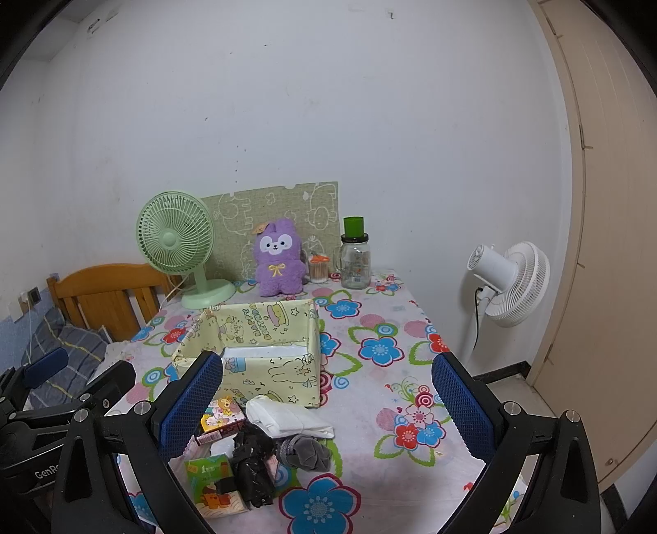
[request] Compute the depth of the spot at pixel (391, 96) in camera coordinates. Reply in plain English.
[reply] The spot at pixel (391, 96) is at a depth of 598 mm.
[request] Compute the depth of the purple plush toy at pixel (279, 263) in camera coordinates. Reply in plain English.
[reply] The purple plush toy at pixel (279, 263) is at a depth of 658 mm.
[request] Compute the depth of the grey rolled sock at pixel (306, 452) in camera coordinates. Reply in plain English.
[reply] The grey rolled sock at pixel (306, 452) is at a depth of 212 mm.
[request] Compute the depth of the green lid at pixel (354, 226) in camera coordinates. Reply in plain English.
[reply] The green lid at pixel (354, 226) is at a depth of 618 mm.
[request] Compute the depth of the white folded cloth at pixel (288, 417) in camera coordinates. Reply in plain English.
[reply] The white folded cloth at pixel (288, 417) is at a depth of 239 mm.
